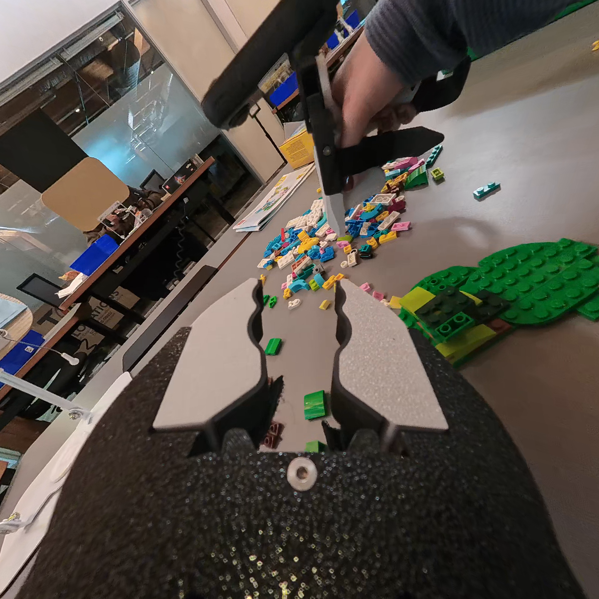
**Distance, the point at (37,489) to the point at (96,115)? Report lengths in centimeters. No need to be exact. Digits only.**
404

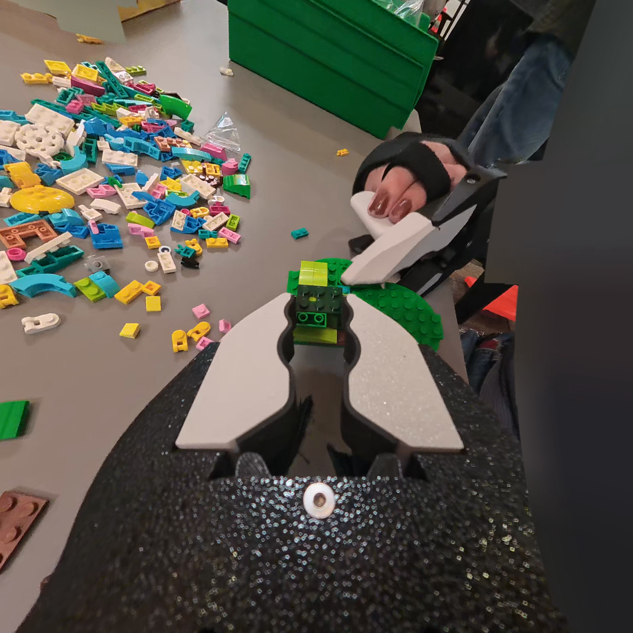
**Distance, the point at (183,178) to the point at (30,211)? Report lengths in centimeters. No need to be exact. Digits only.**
10

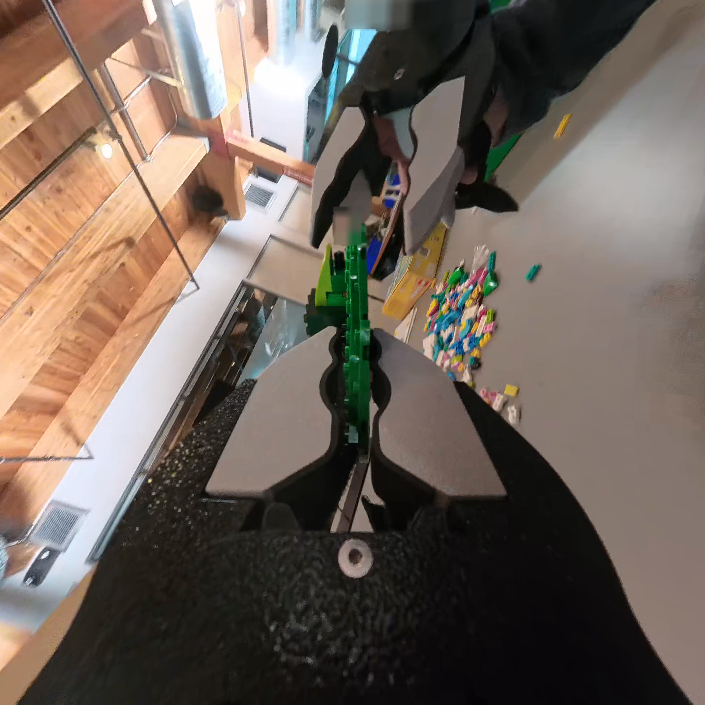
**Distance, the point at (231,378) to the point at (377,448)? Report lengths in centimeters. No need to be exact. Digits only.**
439

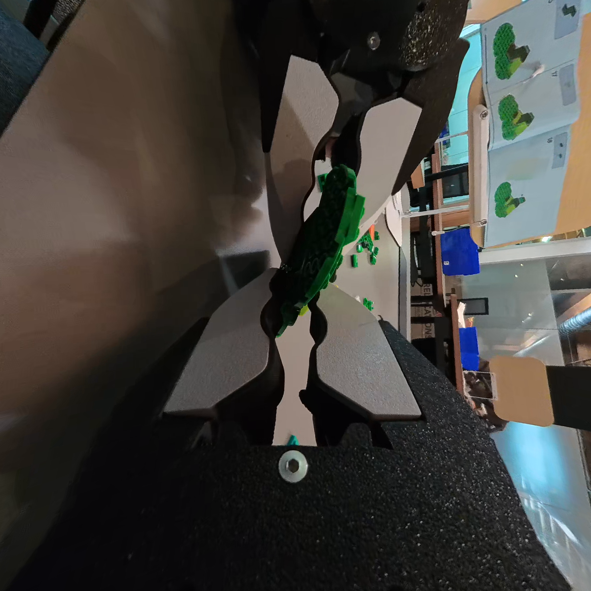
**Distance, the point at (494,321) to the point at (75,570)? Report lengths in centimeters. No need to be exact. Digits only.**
426

